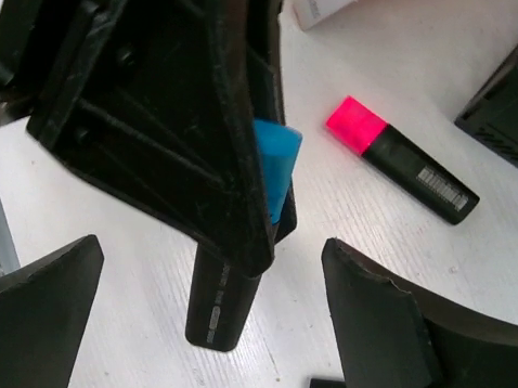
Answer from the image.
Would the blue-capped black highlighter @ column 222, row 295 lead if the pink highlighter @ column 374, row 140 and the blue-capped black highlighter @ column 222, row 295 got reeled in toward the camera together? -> yes
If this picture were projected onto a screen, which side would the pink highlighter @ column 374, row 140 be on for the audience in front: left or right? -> right
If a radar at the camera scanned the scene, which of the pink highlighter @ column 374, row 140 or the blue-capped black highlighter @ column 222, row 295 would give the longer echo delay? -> the pink highlighter
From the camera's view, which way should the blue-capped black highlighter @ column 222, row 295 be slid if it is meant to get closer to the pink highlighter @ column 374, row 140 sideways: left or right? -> right
